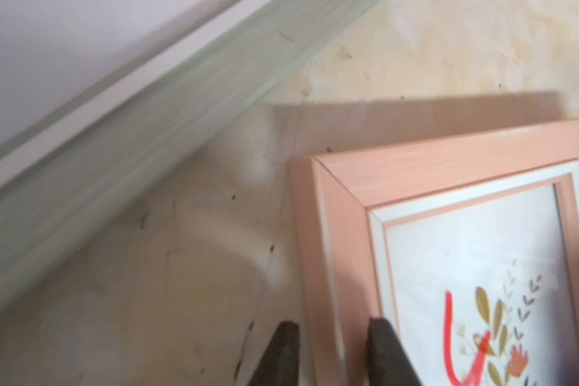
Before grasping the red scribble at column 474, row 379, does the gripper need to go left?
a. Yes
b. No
b
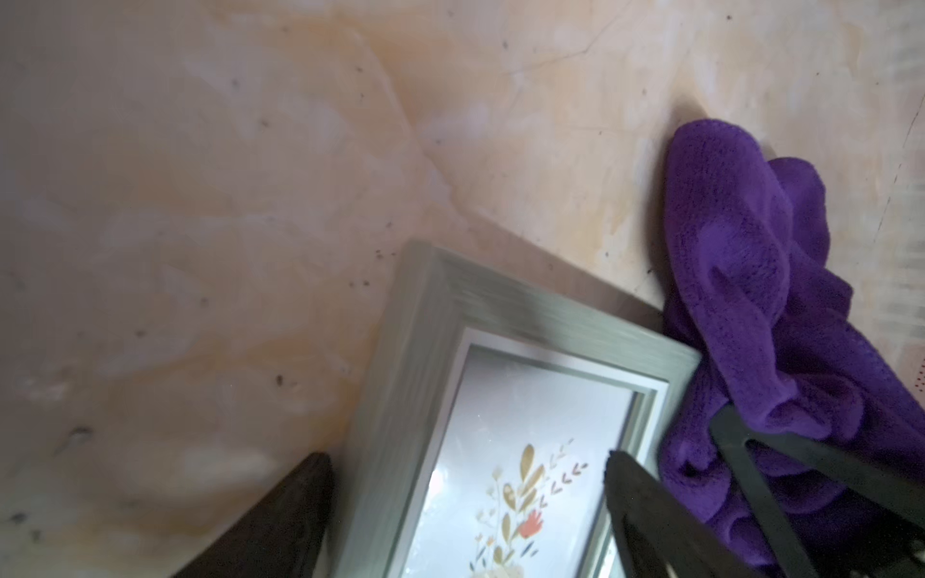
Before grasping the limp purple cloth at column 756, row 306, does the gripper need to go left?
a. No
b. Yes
a
